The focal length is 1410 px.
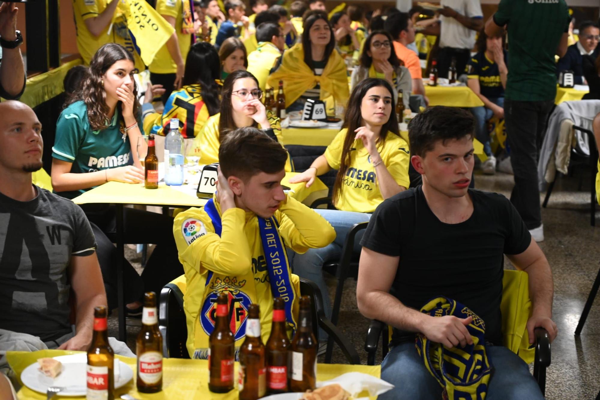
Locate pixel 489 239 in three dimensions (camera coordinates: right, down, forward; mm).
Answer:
(581, 122, 4328)

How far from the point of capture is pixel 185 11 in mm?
12531

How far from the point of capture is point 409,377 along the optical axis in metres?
3.90

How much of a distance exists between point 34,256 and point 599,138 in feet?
9.56

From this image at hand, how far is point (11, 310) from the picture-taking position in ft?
13.6

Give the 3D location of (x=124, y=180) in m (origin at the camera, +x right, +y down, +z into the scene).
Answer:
(-0.82, -0.09, 6.62)

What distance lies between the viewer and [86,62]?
10.7 m

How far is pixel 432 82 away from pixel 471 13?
3154 millimetres

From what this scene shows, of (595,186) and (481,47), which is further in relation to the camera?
(481,47)

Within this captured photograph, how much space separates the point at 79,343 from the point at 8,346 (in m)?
0.25

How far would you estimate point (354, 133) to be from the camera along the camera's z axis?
704 centimetres

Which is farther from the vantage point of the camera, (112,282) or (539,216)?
(539,216)

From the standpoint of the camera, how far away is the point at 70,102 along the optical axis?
6.86 metres

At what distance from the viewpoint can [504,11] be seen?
9.45 m

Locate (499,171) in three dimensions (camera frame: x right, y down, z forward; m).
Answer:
(2.06, -0.30, 14.59)

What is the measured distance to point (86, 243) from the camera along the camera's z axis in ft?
14.4

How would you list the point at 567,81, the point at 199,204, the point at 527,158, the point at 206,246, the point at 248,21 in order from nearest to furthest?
the point at 206,246, the point at 199,204, the point at 527,158, the point at 567,81, the point at 248,21

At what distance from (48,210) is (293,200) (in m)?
0.81

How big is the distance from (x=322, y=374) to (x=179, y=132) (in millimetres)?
4332

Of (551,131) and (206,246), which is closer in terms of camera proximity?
(206,246)

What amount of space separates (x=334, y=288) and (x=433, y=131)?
4.12 m

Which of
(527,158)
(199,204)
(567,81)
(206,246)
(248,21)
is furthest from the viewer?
(248,21)

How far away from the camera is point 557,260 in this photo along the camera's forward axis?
30.8 ft
